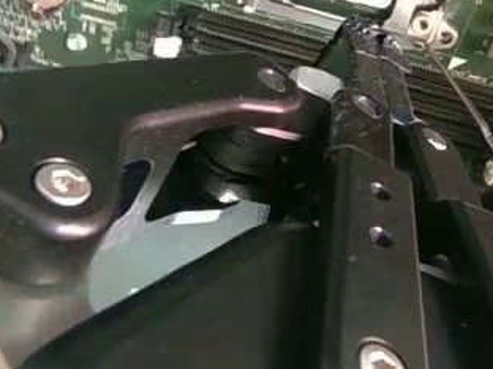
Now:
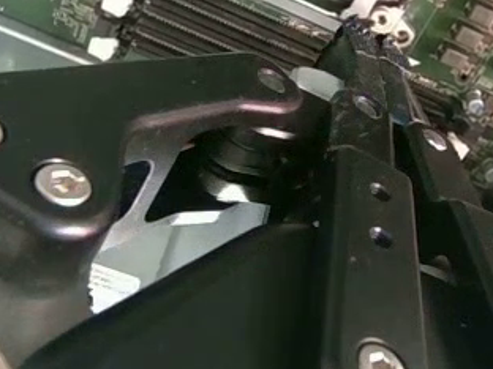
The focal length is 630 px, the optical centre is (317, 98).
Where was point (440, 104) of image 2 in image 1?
[492, 98]
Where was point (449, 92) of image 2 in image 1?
out of view
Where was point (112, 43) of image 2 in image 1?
hidden
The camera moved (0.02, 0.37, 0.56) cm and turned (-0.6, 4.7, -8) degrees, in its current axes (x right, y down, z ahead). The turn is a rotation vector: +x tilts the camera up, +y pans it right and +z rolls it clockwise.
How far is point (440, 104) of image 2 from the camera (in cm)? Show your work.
In image 1: (492, 98)
Lens distortion: small
With the camera's turn undone = (492, 98) rotated by (0.6, -4.7, 8) degrees = (436, 112)
Disparity in y = 112 - 104 = 8 px, too small to triangulate
Estimated depth ≈ 26.5 cm
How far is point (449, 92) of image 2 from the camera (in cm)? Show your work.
In image 1: out of view, so can't triangulate
Estimated depth ≈ 26.4 cm
